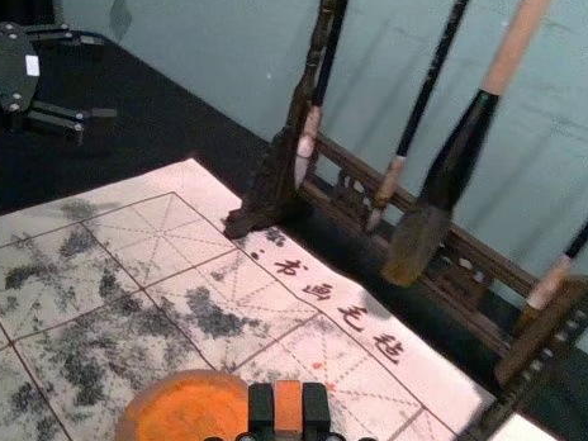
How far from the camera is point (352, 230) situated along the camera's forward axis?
15.65 inches

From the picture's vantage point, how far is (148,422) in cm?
27.3

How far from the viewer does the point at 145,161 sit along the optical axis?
520 millimetres

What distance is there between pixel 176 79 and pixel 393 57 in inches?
13.68

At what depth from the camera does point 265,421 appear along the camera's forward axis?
0.466 feet

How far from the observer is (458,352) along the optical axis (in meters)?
0.387

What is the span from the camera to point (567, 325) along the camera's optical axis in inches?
11.19

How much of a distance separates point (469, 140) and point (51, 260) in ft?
1.021

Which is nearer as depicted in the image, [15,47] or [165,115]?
[15,47]

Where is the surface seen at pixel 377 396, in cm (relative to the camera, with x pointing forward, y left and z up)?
(33.8, -5.6, -11.9)

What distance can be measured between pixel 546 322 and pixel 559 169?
15.5 cm

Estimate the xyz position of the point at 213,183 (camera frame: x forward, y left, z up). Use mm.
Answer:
(511, 83, 38)

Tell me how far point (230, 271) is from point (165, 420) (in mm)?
153

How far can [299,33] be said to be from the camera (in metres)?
0.534

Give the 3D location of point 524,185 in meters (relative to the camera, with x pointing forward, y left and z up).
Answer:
(0.422, -0.188, 0.028)

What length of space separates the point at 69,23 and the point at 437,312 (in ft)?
2.633

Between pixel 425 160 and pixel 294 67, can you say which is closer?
pixel 425 160

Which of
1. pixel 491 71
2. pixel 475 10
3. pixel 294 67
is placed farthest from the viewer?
pixel 294 67

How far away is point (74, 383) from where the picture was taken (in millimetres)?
298

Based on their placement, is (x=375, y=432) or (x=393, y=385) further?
(x=393, y=385)

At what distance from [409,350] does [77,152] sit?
1.237 feet

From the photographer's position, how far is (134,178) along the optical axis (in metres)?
0.492

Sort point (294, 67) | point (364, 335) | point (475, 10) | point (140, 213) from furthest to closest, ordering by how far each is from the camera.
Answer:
point (294, 67) → point (140, 213) → point (475, 10) → point (364, 335)
